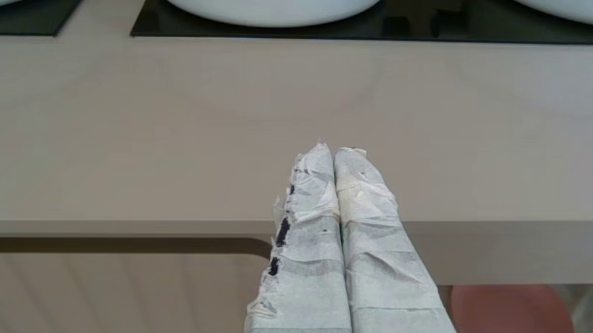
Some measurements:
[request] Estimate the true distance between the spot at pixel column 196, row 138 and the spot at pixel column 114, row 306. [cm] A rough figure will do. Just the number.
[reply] 16
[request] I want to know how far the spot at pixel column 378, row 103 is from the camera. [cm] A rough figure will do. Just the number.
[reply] 45
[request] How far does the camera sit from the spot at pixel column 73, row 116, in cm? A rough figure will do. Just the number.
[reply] 42
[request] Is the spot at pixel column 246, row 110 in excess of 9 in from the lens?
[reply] yes
